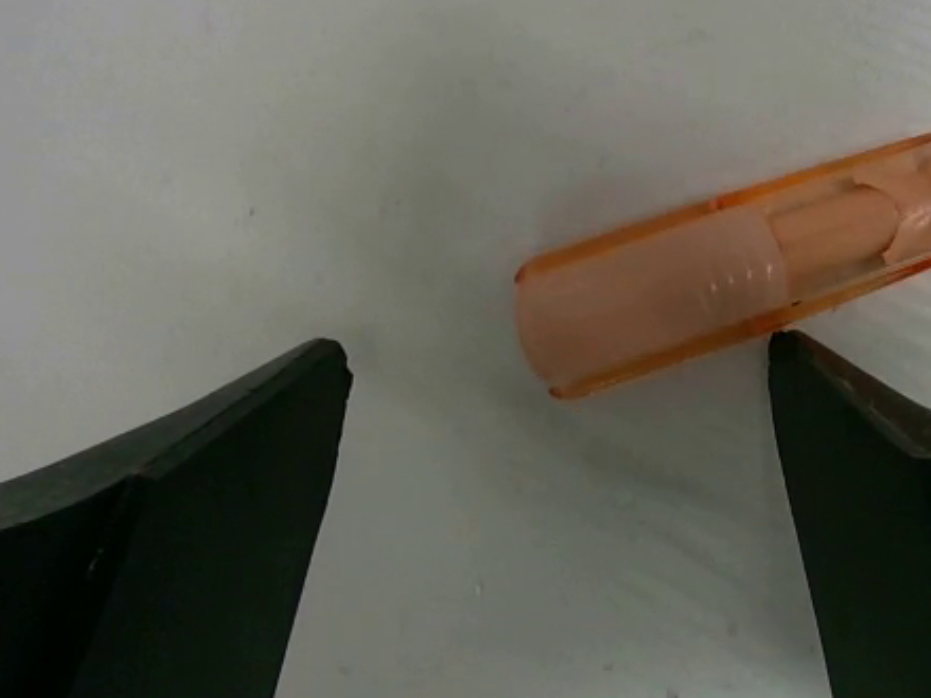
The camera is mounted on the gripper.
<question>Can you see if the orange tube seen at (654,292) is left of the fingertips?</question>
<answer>No</answer>
